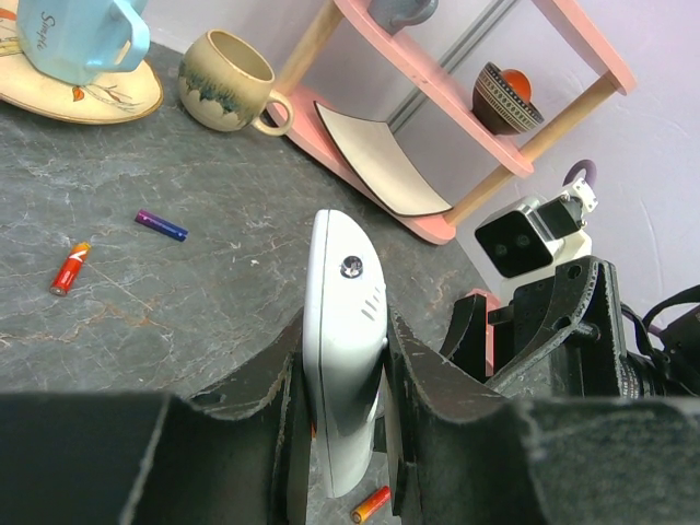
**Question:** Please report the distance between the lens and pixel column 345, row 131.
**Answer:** 26.0 inches from the camera.

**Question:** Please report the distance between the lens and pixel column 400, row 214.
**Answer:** 24.0 inches from the camera.

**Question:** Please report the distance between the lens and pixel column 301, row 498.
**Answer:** 3.9 inches from the camera.

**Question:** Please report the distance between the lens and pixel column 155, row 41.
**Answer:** 21.8 inches from the camera.

